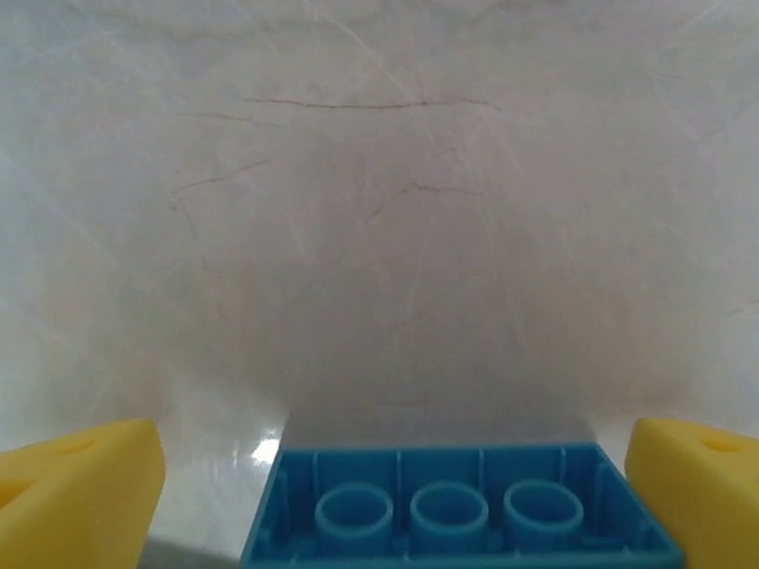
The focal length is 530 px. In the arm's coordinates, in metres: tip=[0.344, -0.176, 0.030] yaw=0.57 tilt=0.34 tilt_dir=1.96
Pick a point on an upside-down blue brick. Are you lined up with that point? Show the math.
Upside-down blue brick: pixel (459, 508)
Where the gripper would land: (390, 419)
Error right in the image ≈ 0.011 m
Error up in the image ≈ -0.009 m
Image right, in the arm's axes = (cos(yaw), sin(yaw)) = (cos(0.57), sin(0.57)) = (0.842, 0.540)
Image up, in the arm's axes = (-sin(yaw), cos(yaw)) = (-0.540, 0.842)
Move = error right * image right + error up * image up = 0.011 * (0.842, 0.540) + (-0.009) * (-0.540, 0.842) = (0.014, -0.002) m
New position = tip + move = (0.344, -0.176) + (0.014, -0.002) = (0.358, -0.178) m
Distance to move = sqrt(0.014^2 + (-0.002)^2) = 0.014 m
Lined up (within 0.02 m)? 0.014 < 0.02, so yes
